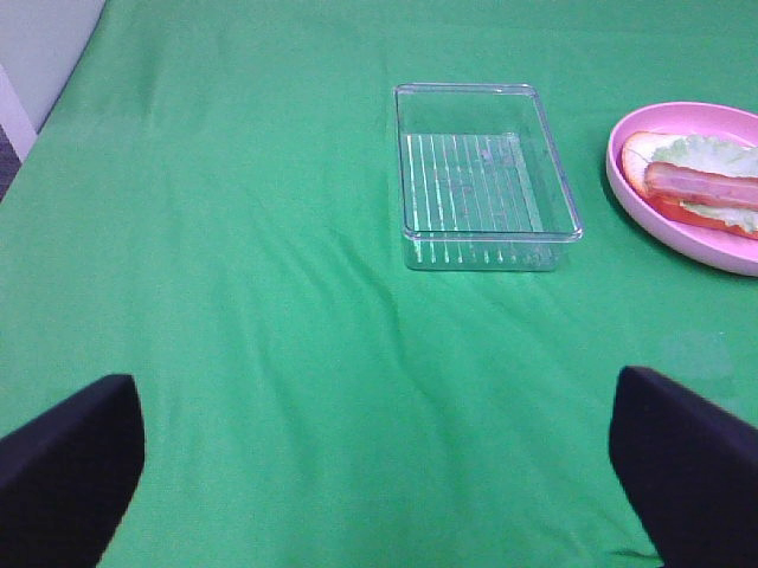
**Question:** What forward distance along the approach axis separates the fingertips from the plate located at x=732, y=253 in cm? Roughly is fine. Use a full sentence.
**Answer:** The plate located at x=732, y=253 lies ahead of the gripper tips, along the gripper axis, by 32 cm.

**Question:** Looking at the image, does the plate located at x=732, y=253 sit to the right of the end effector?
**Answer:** Yes.

